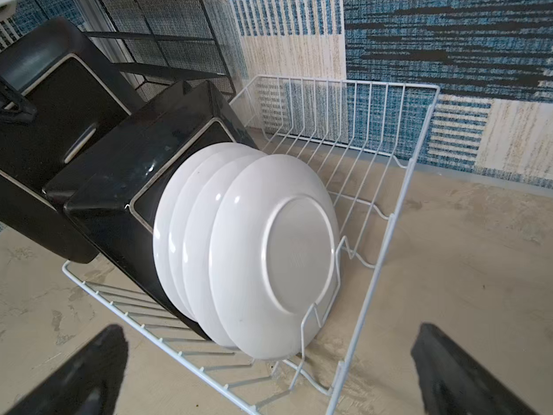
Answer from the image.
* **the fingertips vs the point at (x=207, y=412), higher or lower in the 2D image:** higher
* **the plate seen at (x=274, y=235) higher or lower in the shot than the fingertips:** higher
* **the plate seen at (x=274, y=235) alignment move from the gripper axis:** right 0.6 cm, then down 8.7 cm
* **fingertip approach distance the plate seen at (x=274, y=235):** 16.7 cm
